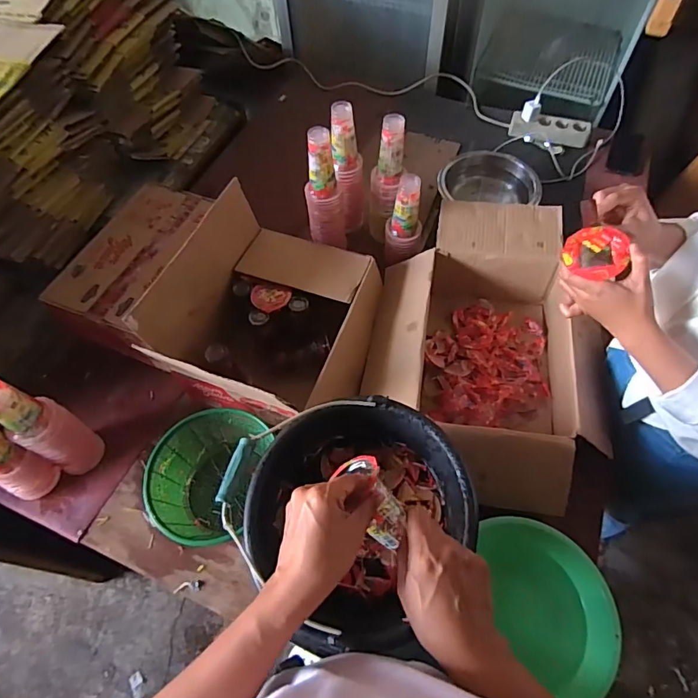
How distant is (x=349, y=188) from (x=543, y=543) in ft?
2.429

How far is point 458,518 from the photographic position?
0.556m

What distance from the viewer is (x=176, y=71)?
47.57 inches

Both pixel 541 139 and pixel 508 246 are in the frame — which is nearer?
pixel 508 246

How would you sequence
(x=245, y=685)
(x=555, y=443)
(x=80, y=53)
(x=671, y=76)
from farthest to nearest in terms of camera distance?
(x=671, y=76) > (x=80, y=53) > (x=555, y=443) > (x=245, y=685)

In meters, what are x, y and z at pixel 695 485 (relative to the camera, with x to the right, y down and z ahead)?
(0.541, 0.213, 0.720)

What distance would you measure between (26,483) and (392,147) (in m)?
0.841

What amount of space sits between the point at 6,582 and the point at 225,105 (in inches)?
56.60

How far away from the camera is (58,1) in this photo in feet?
2.935

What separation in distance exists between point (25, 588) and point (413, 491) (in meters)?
1.280

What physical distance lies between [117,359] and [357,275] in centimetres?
49.3

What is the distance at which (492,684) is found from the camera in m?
0.359

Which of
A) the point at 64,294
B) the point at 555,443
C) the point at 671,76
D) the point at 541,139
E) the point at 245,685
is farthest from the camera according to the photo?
the point at 671,76

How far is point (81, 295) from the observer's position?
0.826m

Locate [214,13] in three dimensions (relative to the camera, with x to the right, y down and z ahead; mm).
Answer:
(-543, -1355, 1856)

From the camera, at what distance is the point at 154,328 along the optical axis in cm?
71.1

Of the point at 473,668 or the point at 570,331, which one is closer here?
the point at 473,668

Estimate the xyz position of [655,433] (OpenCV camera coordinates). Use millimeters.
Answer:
(462, 128, 696)

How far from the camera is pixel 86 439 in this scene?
779 mm

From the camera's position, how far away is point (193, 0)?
1843 millimetres

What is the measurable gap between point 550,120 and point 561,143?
0.070 m

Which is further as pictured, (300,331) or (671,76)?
(671,76)

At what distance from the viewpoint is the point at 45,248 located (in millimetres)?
900
